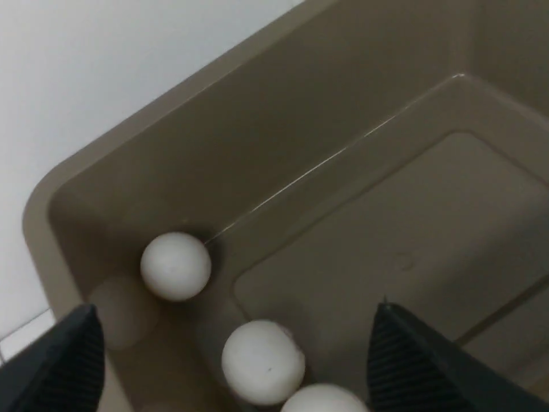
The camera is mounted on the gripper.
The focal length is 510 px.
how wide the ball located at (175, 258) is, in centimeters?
3.8 cm
